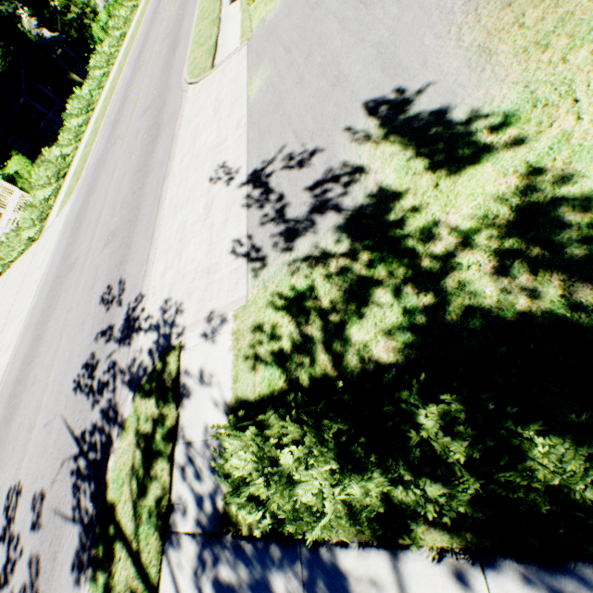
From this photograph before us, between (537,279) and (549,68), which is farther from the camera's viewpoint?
(549,68)

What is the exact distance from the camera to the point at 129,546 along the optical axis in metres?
4.68

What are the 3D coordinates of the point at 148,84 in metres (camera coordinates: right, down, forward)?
(-8.16, -11.69, 16.38)

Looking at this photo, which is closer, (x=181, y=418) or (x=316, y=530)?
(x=316, y=530)

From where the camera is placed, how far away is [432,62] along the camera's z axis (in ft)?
16.3

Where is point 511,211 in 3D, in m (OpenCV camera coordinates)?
(2.48, -0.98, 3.41)

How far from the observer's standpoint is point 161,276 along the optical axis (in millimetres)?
7434

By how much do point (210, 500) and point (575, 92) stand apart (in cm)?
696

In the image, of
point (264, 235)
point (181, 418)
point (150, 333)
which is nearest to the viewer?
point (181, 418)

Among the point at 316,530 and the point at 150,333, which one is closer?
the point at 316,530

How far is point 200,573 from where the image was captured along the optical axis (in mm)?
3826

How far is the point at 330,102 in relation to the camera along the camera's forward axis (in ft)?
20.3

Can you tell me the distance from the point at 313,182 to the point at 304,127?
1.75 meters

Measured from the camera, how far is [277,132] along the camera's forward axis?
22.8ft

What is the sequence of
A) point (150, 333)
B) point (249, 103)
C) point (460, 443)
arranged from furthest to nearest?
point (249, 103)
point (150, 333)
point (460, 443)

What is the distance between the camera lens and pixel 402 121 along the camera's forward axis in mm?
4863

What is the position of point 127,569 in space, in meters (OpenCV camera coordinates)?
(-2.58, 4.17, 4.53)

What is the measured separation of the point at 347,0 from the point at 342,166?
5461mm

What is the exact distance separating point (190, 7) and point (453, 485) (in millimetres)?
25422

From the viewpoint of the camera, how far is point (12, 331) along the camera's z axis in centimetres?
1326

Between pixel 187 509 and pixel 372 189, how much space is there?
5550mm

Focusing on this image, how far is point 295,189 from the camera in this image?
5.79 m

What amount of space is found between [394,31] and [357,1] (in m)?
2.23
